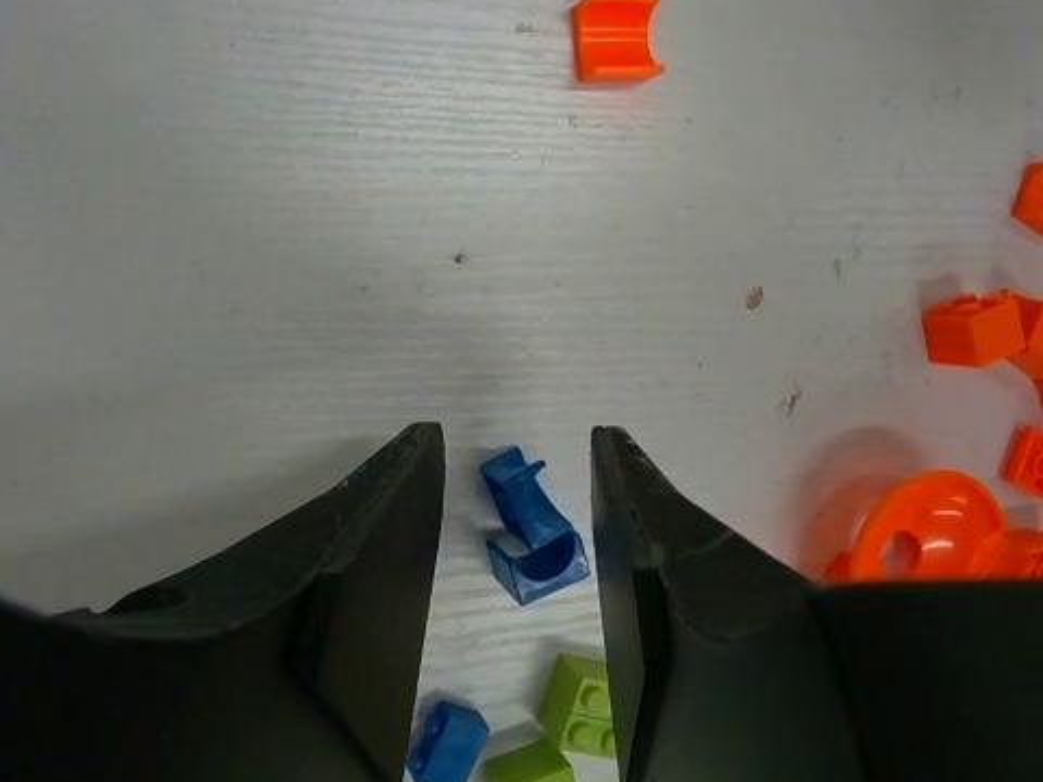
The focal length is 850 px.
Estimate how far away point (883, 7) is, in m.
0.205
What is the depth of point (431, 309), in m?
0.171
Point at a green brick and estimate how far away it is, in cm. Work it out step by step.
Position in the image: (572, 717)
Opposite edges: (576, 657), (576, 750)
Size in the image = 750 - 657 = 93 px
Physical size ≈ 1.9 cm
Distance = focal length * physical size / size in the image = 850 * 1.9 / 93 = 17.4 cm
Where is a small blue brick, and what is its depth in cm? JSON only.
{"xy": [442, 761], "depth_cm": 17.1}
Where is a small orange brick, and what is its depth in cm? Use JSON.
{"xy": [1037, 459], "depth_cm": 22.9}
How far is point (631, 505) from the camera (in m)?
0.105
